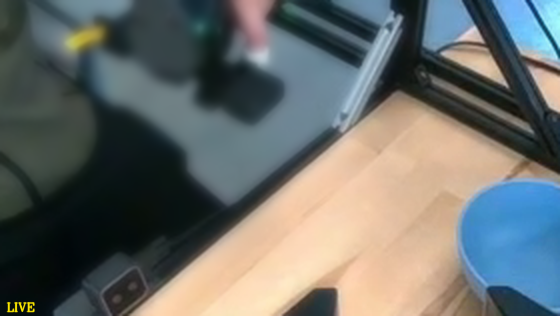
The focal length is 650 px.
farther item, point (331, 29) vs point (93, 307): point (331, 29)
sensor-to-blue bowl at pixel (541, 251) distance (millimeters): 612
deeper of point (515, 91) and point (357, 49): point (357, 49)
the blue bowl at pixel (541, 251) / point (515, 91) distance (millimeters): 185
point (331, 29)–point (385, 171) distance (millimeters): 272
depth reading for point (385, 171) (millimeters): 733
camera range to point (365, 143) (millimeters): 767
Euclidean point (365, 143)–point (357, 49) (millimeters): 168
